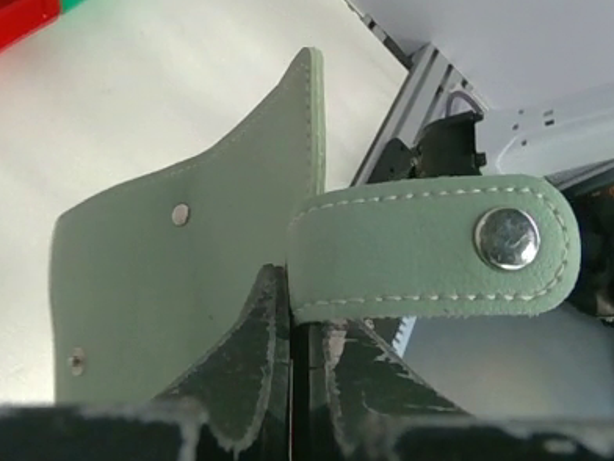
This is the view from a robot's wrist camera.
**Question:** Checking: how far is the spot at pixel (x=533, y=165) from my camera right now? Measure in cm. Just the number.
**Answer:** 58.0

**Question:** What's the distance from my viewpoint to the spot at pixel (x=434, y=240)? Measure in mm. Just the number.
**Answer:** 101

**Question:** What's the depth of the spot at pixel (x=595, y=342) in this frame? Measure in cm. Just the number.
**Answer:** 90.6

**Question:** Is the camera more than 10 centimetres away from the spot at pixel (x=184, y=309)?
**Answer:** Yes.

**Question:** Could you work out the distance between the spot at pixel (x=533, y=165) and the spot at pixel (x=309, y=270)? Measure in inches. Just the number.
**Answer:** 20.2

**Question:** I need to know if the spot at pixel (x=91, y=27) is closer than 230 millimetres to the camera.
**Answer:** No.

